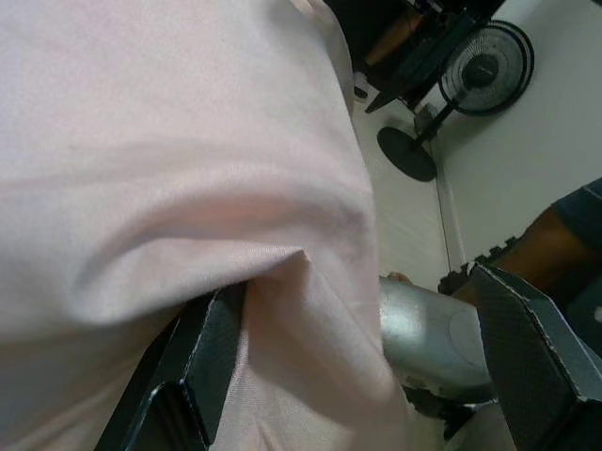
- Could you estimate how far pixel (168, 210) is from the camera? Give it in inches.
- Approx. 2.8 in.
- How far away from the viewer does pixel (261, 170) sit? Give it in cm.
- Approx. 8.5 cm.
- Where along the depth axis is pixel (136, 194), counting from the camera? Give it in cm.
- Approx. 6.8 cm.
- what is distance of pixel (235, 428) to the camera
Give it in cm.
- Approx. 9.7 cm.
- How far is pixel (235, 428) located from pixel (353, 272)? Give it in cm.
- Approx. 5.3 cm.
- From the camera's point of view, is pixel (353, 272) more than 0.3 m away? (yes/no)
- No.
